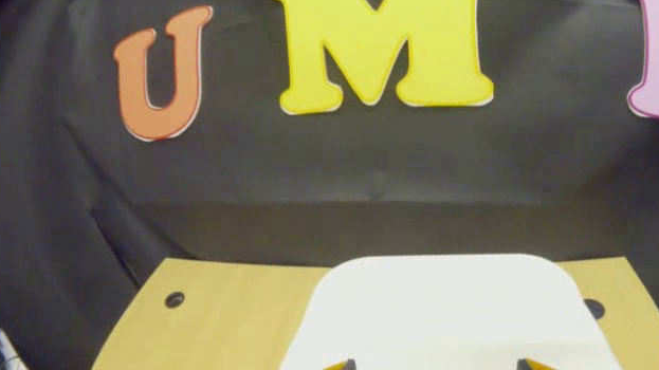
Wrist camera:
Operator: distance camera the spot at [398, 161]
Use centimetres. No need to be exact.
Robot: 55 centimetres.
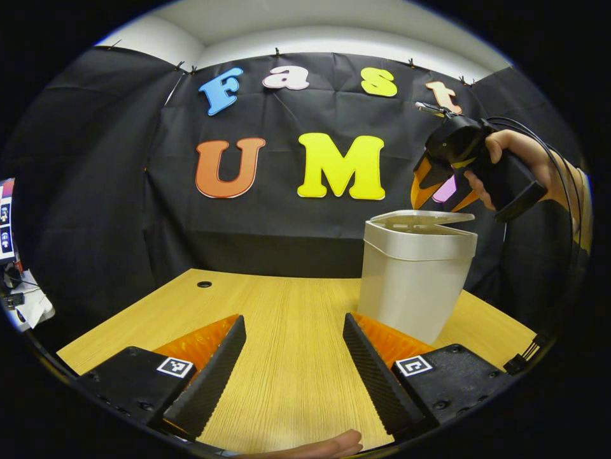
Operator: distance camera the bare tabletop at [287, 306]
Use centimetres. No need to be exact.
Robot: 51 centimetres.
